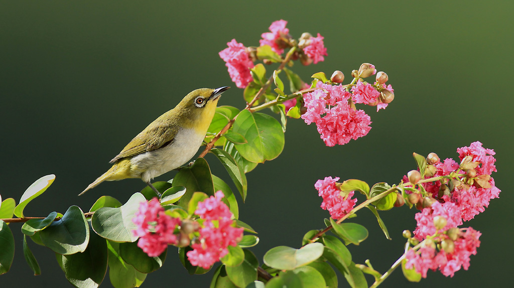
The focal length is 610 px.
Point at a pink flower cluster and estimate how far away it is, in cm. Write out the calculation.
Location: (213, 232)
Opposite edges: (205, 268), (222, 193)
Size in pixels = sqrt((222 - 205)**2 + (268 - 193)**2) = 77 px
Real size ~ 4.1 cm
Depth = focal length * real size / size in pixels = 610 * 4.1 / 77 = 32.5 cm
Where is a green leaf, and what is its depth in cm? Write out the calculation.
Location: (292, 256)
Opposite edges: (264, 261), (323, 251)
Size in pixels = sqrt((323 - 264)**2 + (261 - 251)**2) = 60 px
Real size ~ 3.5 cm
Depth = focal length * real size / size in pixels = 610 * 3.5 / 60 = 35.6 cm
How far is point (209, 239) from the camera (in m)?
0.32
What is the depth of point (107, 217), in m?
0.39
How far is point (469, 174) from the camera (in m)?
0.40
